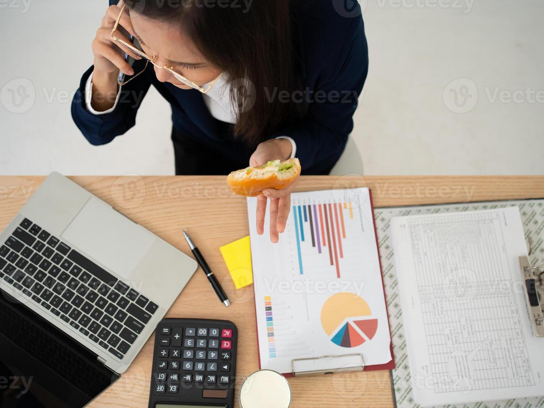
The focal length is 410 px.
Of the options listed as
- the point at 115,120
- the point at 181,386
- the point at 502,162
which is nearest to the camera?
the point at 181,386

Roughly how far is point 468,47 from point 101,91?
69.9 inches

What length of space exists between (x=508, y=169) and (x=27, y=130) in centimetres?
218

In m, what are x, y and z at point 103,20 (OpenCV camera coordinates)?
(-0.34, -0.37, 0.82)

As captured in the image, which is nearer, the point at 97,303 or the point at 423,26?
the point at 97,303

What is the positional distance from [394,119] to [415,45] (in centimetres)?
41

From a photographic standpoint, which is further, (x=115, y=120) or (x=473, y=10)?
(x=473, y=10)

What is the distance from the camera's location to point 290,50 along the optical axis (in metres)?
0.80

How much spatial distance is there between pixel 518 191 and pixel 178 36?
0.82 meters

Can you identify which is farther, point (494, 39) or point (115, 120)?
point (494, 39)

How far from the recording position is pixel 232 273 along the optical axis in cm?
88

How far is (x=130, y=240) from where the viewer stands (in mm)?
891

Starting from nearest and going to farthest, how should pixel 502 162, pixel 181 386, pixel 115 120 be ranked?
1. pixel 181 386
2. pixel 115 120
3. pixel 502 162

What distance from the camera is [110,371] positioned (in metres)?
0.81

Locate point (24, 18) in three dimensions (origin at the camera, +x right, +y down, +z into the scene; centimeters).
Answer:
(-120, -90, 197)

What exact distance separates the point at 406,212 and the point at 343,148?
0.39 metres

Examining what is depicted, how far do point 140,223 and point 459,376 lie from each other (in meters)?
0.75

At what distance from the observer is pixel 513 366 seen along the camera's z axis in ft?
2.75

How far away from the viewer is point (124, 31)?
2.74 feet

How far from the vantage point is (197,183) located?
940mm

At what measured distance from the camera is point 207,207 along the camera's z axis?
93 centimetres

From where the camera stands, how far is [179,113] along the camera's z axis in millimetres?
1161

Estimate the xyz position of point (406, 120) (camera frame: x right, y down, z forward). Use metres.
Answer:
(0.63, -0.39, 1.91)
